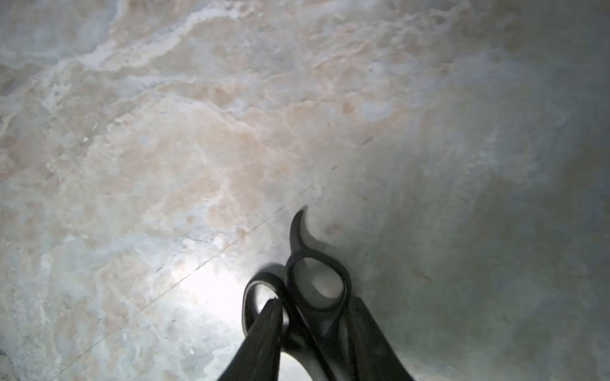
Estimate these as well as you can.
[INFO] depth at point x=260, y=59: 0.096 m
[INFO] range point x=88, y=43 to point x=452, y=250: 0.193 m
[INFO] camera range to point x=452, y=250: 0.094 m
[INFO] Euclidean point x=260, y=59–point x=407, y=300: 0.121 m
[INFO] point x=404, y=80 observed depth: 0.090 m
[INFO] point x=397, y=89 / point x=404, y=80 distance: 0.004 m
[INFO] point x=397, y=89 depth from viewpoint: 0.091 m
